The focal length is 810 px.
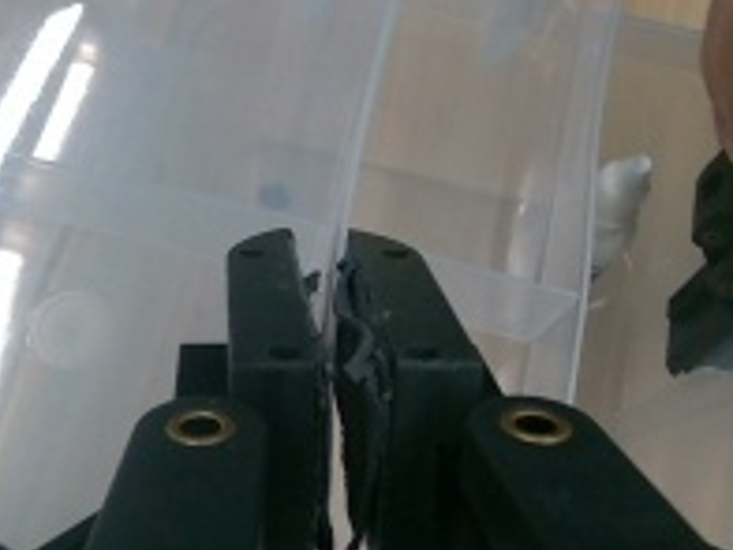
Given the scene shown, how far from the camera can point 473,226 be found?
0.340 meters

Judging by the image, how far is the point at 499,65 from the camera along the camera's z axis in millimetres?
372

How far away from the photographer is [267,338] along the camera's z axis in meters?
0.089

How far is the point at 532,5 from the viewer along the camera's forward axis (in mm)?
384

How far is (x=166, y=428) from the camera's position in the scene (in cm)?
7.4

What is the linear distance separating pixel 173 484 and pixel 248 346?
2.4 cm

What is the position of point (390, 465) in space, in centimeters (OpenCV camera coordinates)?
(0.2, 2.0, 8.6)

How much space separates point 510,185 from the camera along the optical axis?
0.350 meters

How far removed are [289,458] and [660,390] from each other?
269mm

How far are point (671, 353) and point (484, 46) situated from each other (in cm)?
17.2

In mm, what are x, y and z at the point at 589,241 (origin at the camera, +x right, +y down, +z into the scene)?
(73, -11, 283)

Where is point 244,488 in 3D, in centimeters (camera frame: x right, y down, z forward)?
(-1.0, 1.8, 6.7)

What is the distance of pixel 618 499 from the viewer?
69 mm

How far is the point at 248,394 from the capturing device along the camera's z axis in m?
0.084

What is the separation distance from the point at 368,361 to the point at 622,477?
3.2 cm

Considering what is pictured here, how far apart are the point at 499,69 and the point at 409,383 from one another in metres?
0.309

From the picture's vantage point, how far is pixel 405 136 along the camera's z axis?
0.352m

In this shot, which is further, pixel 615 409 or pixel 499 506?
pixel 615 409

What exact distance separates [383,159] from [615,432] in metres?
0.141
